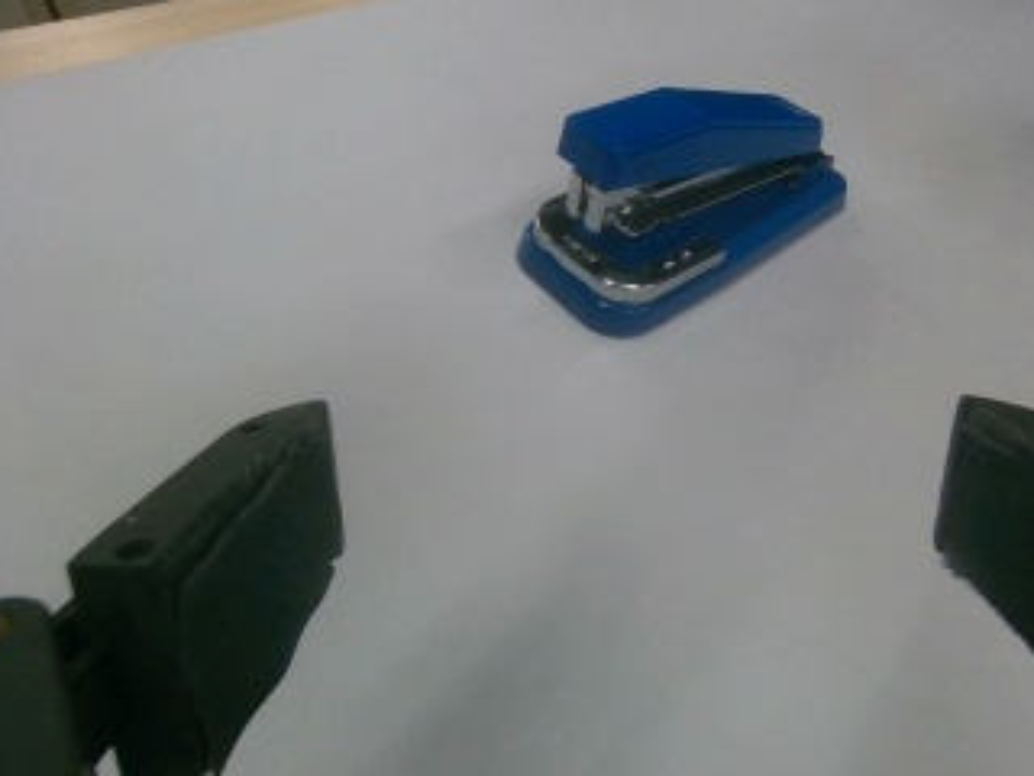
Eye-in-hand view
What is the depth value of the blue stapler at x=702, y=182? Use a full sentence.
In camera coordinates, the blue stapler at x=702, y=182 has a depth of 23.6 centimetres.

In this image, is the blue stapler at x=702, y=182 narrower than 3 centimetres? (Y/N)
N

